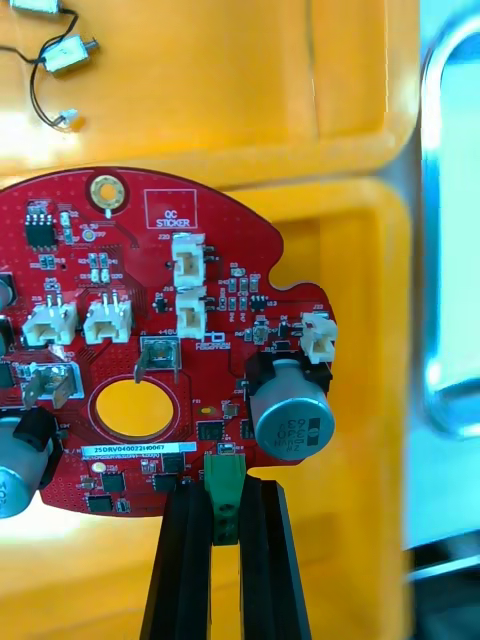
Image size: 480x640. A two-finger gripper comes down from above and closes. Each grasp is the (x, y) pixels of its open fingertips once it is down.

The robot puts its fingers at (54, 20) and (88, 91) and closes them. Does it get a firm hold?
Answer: Yes

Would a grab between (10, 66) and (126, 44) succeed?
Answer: No

